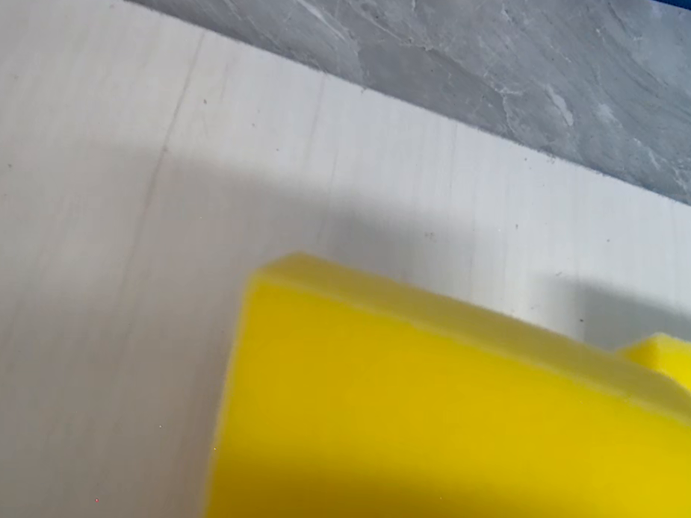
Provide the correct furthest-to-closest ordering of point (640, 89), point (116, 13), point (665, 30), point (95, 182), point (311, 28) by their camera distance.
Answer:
point (665, 30), point (640, 89), point (311, 28), point (116, 13), point (95, 182)

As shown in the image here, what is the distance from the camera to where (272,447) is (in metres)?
0.067

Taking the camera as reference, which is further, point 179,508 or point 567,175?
point 567,175

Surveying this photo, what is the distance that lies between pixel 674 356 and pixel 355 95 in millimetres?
115

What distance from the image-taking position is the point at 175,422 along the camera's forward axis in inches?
4.44

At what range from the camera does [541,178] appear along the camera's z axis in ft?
0.549

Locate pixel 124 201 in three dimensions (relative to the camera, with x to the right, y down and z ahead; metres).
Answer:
(-0.052, -0.012, 0.132)

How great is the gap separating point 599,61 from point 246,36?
0.682ft

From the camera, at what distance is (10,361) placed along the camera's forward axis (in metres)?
0.112

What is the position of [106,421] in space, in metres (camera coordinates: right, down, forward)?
(-0.050, 0.033, 0.110)

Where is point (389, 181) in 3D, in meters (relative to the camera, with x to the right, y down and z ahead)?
(0.014, -0.021, 0.153)

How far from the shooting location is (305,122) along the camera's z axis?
154mm

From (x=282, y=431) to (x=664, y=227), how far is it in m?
0.167

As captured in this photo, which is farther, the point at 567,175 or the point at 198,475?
the point at 567,175

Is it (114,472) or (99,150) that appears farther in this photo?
(99,150)

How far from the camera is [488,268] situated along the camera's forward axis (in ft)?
0.487

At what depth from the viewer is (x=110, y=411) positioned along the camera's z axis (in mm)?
111

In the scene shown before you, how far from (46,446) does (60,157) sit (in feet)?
0.212

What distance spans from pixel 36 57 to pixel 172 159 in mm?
40

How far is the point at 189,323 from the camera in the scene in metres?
0.123

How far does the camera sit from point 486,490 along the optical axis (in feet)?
0.206

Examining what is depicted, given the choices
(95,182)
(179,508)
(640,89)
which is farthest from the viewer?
(640,89)

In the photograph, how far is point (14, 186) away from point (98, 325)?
0.121 ft
